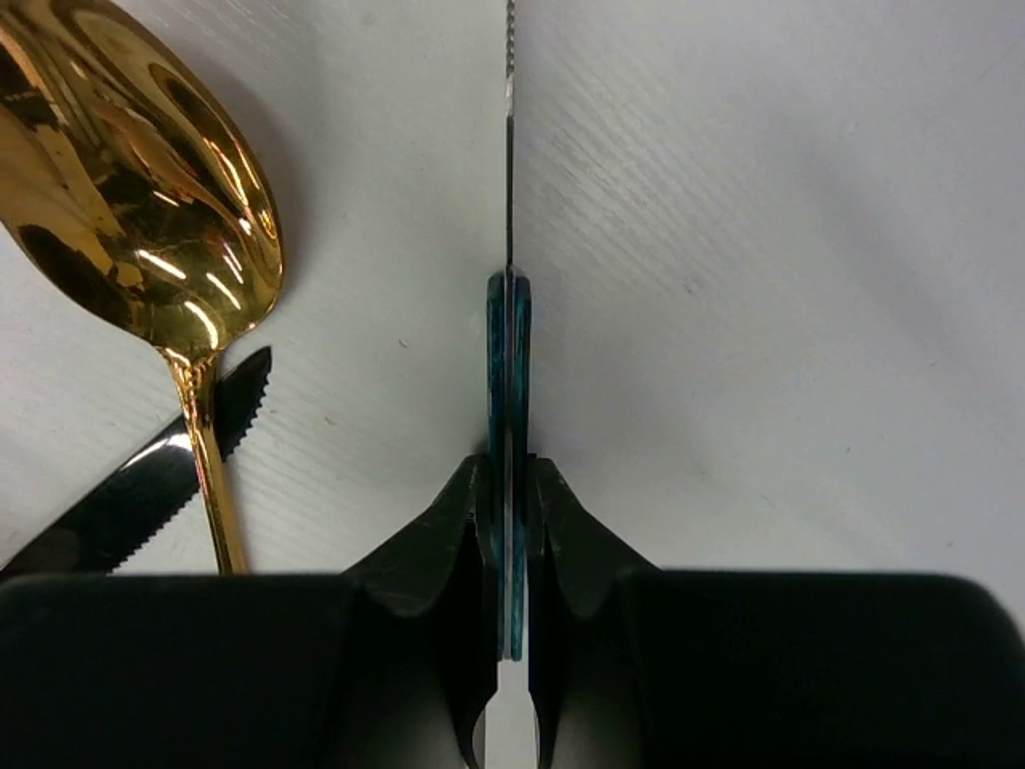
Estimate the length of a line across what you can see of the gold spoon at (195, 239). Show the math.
Actual size ≈ 3.7 cm
Endpoints: (85, 308), (269, 194)
Size in the image = √((269 - 85)² + (308 - 194)²) = 216 px
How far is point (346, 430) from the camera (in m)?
0.139
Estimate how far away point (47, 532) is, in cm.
14.6
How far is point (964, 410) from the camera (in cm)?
15.3
